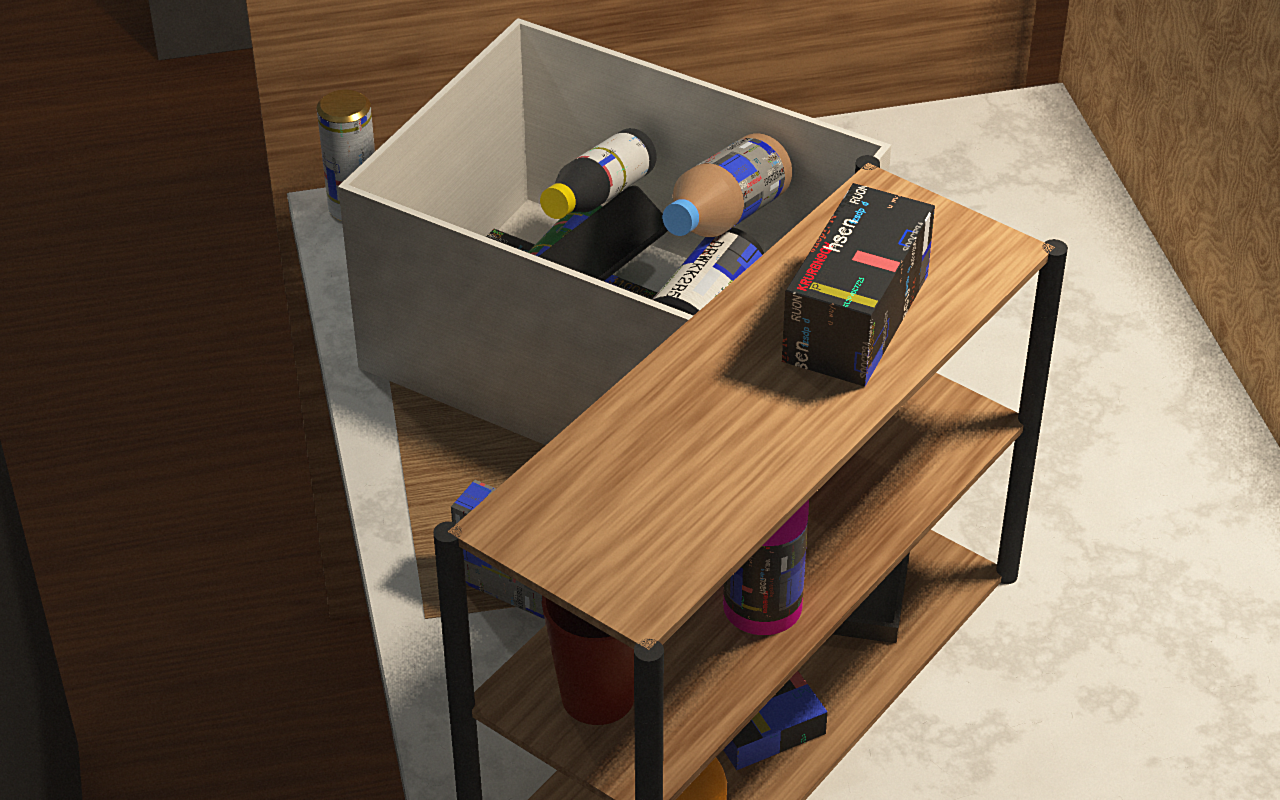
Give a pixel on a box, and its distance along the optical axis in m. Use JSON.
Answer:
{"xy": [857, 284], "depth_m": 1.744}

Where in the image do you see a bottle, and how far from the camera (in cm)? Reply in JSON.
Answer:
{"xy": [600, 174], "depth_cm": 226.2}

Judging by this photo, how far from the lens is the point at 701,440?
5.672 ft

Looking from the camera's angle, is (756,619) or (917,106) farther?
(917,106)

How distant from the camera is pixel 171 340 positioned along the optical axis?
3.590 meters

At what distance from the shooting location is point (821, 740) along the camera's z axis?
1997mm

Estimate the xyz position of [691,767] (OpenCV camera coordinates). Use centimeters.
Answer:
(3.7, 26.2, 174.8)

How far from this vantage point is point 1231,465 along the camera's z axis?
2.236 metres

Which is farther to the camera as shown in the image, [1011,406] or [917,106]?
[917,106]

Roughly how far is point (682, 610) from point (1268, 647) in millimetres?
690

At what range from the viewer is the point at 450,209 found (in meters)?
2.371

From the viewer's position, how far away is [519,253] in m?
2.114

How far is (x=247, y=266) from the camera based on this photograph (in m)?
3.710

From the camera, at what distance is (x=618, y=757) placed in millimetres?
1755

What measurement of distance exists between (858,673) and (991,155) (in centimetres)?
73.6

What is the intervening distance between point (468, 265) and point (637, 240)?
0.653 ft

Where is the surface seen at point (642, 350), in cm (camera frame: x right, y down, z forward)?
(0.2, -4.2, 210.5)

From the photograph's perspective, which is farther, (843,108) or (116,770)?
(116,770)

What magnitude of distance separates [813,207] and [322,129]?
496 millimetres
